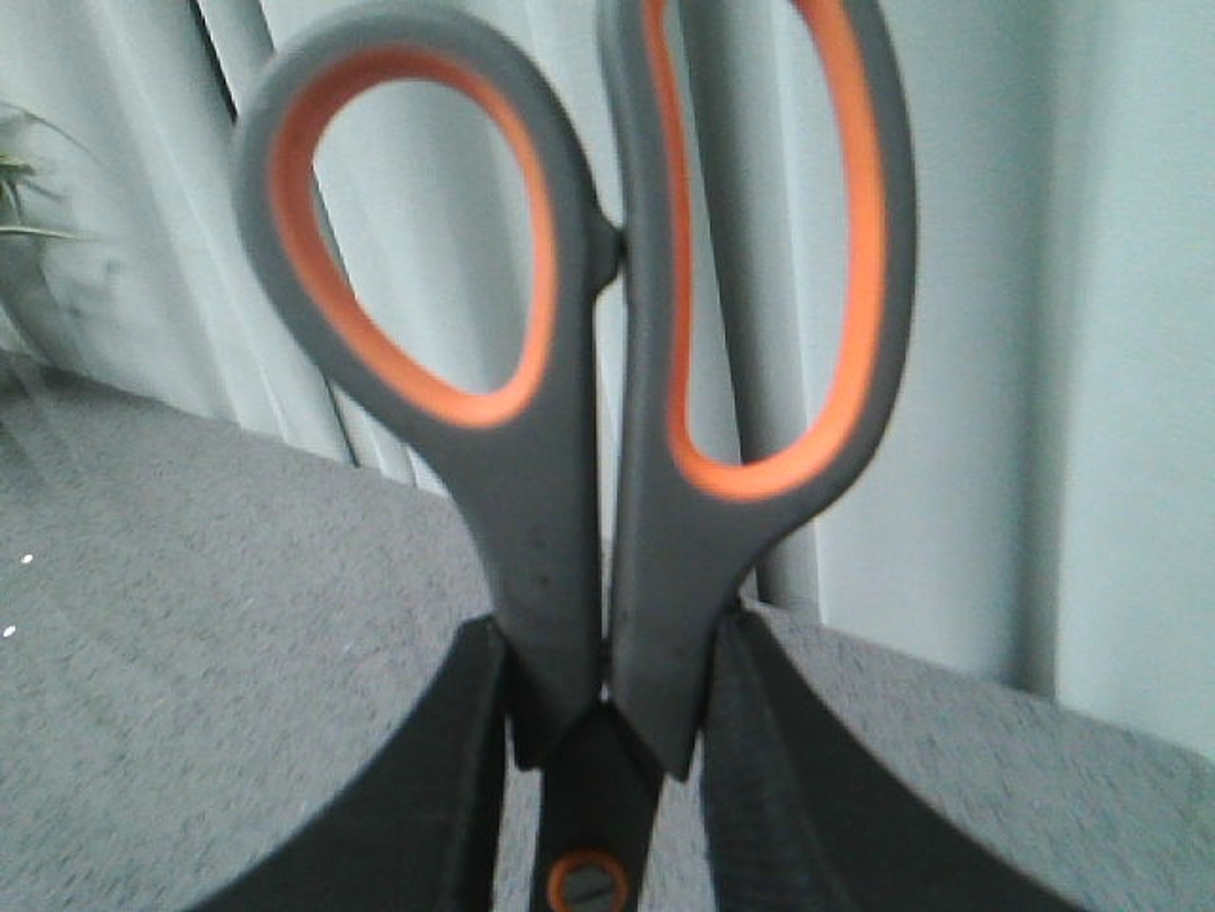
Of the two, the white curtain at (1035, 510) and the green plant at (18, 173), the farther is the green plant.
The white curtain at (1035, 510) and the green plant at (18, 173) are 81.2 cm apart.
